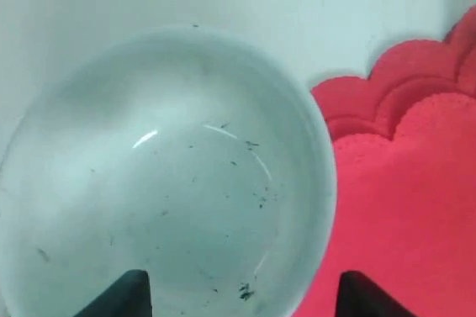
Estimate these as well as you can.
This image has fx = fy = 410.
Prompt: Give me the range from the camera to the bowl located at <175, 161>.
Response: 19.5 cm

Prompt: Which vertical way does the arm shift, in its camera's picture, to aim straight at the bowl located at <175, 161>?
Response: Up

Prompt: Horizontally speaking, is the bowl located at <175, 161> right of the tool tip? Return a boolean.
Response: False

